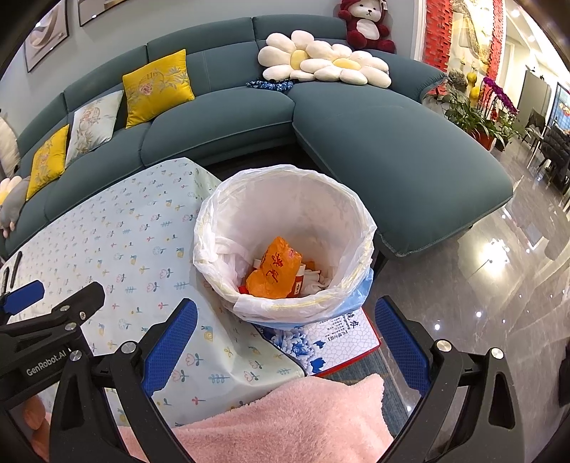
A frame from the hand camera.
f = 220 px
### Camera distance of the orange snack wrapper at (274,270)? Tell me briefly.
About 0.418 m.

### Camera distance of the lined trash bin at (285,201)? Tell me briefly.
About 0.420 m.

### Camera distance of the spot at (325,330)? Tell me briefly.
About 0.453 m.

### Camera distance of the spot at (471,168)? Tell me briefly.
About 0.500 m.

### Camera distance of the spot at (256,410)? Tell me briefly.
About 0.153 m.

### Camera distance of the spot at (415,183)? Tell me briefly.
About 0.461 m.

### Measure the straight-line distance from the lined trash bin at (285,201) to the orange snack wrapper at (274,270). Tell me briefly.
It comes to 0.132 m.

### What's the camera depth reading for the spot at (123,236)? Tell me briefly.
I'd estimate 0.348 m.

